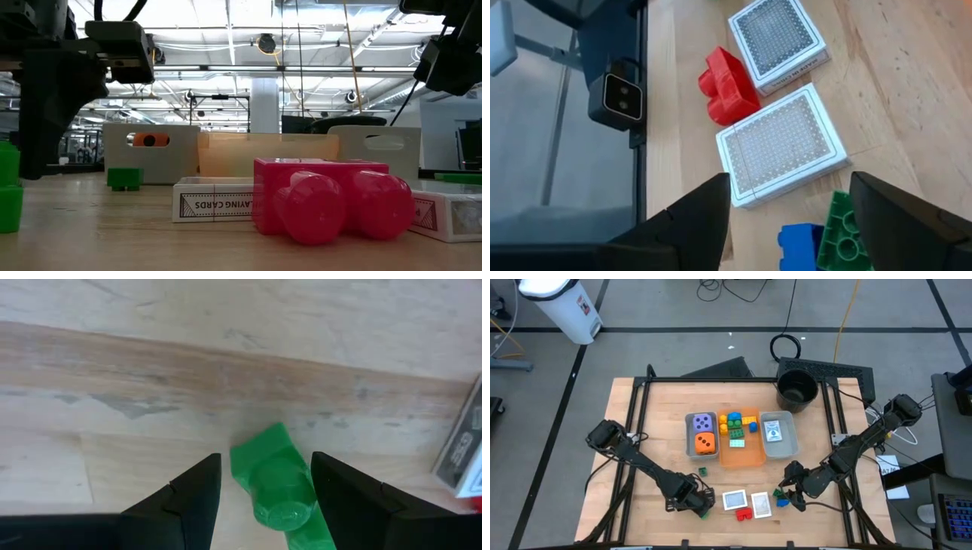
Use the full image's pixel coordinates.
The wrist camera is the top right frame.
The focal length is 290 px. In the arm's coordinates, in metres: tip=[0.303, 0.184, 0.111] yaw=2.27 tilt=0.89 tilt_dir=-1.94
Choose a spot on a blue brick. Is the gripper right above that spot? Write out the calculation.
Blue brick: at (801, 255)
Spot straight below the gripper: (857, 213)
Offset right in the image: about -0.028 m
Offset up in the image: about -0.026 m
Image right, in the arm's axes = (cos(yaw), sin(yaw)) = (cos(2.27), sin(2.27)) = (-0.644, 0.765)
Image up, in the arm's axes = (-sin(yaw), cos(yaw)) = (-0.765, -0.644)
Move = offset right * image right + offset up * image up = -0.028 * (-0.644, 0.765) + (-0.026) * (-0.765, -0.644) = (0.038, -0.005) m
Goal = tip + move = (0.303, 0.184) + (0.038, -0.005) = (0.341, 0.179) m
Distance to move = sqrt(0.038^2 + (-0.005)^2) = 0.038 m
Lined up (within 0.02 m)? 0.038 >= 0.02, so no
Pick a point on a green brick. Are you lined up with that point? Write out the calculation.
Green brick: at (843, 241)
Spot straight below the gripper: (857, 213)
Offset right in the image: about -0.005 m
Offset up in the image: about -0.018 m
Image right, in the arm's axes = (cos(yaw), sin(yaw)) = (cos(2.27), sin(2.27)) = (-0.644, 0.765)
Image up, in the arm's axes = (-sin(yaw), cos(yaw)) = (-0.765, -0.644)
Move = offset right * image right + offset up * image up = -0.005 * (-0.644, 0.765) + (-0.018) * (-0.765, -0.644) = (0.017, 0.008) m
Goal = tip + move = (0.303, 0.184) + (0.017, 0.008) = (0.320, 0.192) m
Distance to move = sqrt(0.017^2 + 0.008^2) = 0.019 m
Lined up (within 0.02 m)? 0.019 < 0.02, so yes
